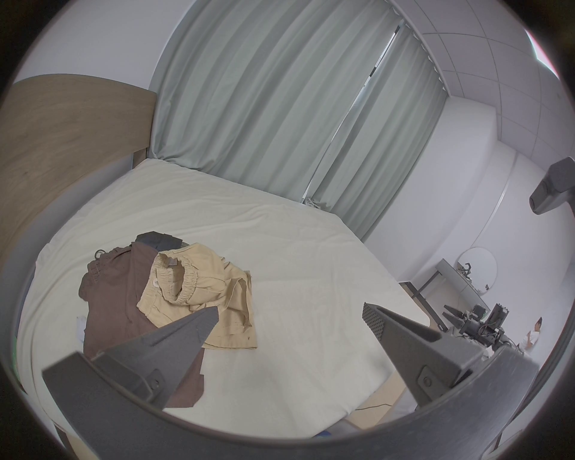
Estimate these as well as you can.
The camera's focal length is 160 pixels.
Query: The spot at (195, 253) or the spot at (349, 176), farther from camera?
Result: the spot at (349, 176)
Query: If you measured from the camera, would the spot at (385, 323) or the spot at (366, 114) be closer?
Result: the spot at (385, 323)
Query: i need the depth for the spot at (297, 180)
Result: 143.8 centimetres
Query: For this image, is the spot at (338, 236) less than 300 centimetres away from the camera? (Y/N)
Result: Y
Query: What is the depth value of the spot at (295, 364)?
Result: 33.2 centimetres
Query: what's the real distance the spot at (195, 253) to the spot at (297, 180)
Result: 123.8 centimetres
